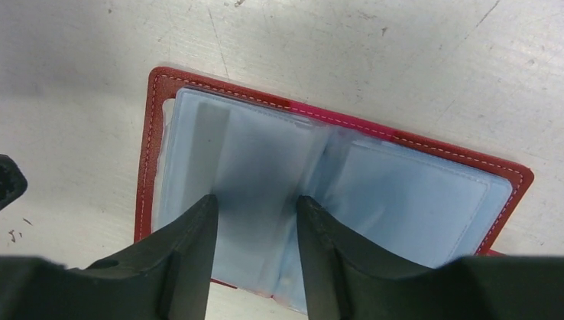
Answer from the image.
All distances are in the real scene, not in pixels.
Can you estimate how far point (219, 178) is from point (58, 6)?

~96 millimetres

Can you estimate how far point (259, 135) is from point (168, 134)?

~42 millimetres

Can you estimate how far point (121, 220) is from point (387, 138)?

~135 millimetres

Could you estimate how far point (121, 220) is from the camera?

167 millimetres or so.

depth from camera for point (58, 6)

It's 127 millimetres away.

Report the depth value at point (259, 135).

137 millimetres, roughly.

